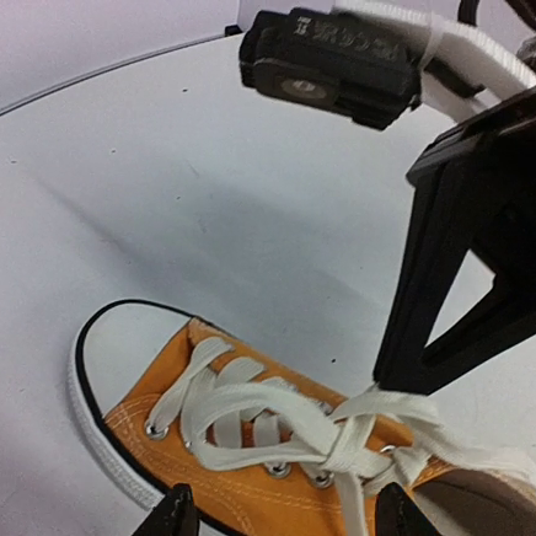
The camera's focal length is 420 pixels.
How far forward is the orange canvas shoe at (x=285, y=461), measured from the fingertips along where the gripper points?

About 1.5 in.

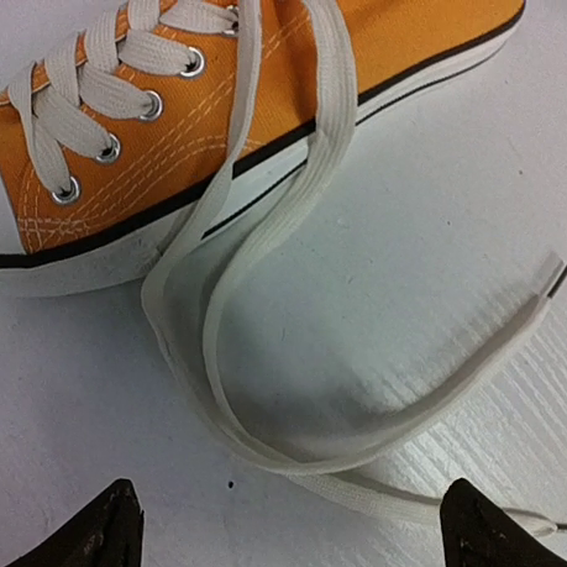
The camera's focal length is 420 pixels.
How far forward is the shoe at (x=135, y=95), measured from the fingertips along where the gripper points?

About 1.9 in.

